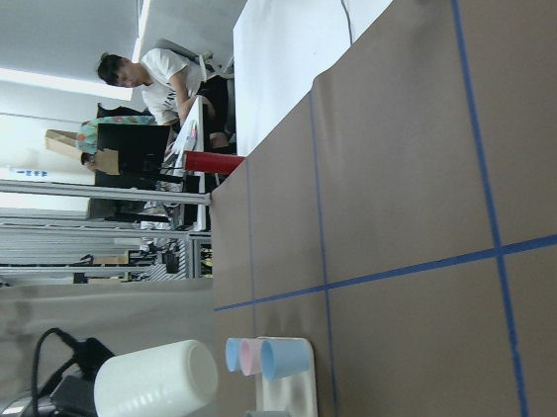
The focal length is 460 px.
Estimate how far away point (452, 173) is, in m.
0.562
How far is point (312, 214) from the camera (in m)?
0.900
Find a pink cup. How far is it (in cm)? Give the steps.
Position in the image: (251, 345)
Edges: (252, 338), (252, 374)
Span in pixels = 374 - 338 = 36 px
Actual span ~ 7.1 cm
Depth = focal length * actual span / span in pixels = 460 * 7.1 / 36 = 90.7 cm
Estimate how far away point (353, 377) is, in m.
0.747
